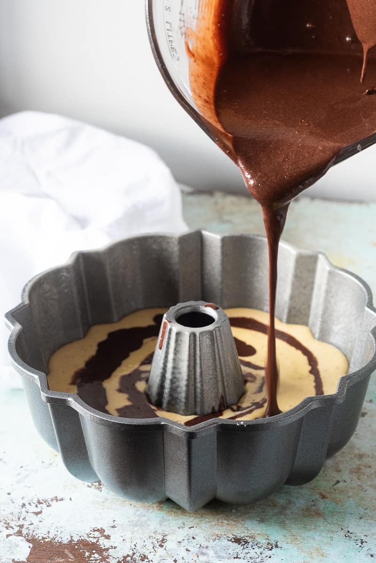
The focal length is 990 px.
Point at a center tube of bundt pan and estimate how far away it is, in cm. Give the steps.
Pixel: (195, 362)
Endpoints: (194, 414), (197, 301)
Span in the image = sqrt((197 - 194)^2 + (414 - 301)^2) = 113 px
Real span ≈ 7.4 cm
Distance from the camera = focal length * real span / span in the image = 990 * 7.4 / 113 = 64.8 cm
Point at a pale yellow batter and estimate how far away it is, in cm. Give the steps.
Pixel: (255, 391)
Endpoints: (50, 362), (348, 366)
Span in the image = sqrt((348 - 50)^2 + (366 - 362)^2) = 298 px
Real span ≈ 20.9 cm
Distance from the camera = focal length * real span / span in the image = 990 * 20.9 / 298 = 69.4 cm
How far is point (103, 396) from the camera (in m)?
0.660
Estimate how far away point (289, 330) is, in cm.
73.7
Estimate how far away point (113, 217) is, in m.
0.810
